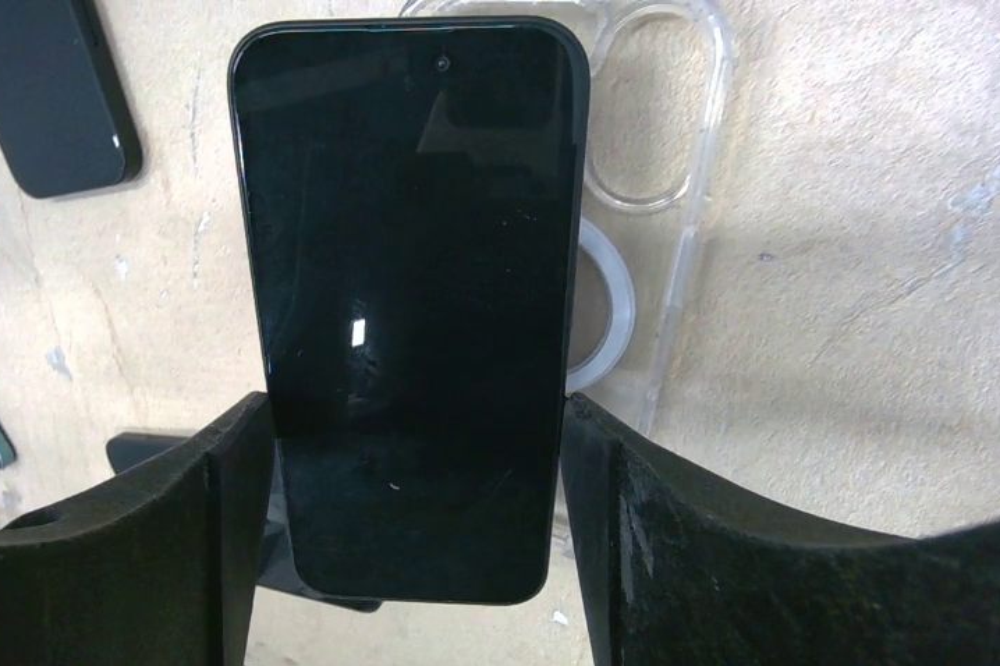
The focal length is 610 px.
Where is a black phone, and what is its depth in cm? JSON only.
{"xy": [408, 119], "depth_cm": 11.7}
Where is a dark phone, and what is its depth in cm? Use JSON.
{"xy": [31, 42], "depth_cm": 20.1}
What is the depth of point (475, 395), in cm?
13.9
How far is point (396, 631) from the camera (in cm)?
25.3
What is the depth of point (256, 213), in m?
0.128
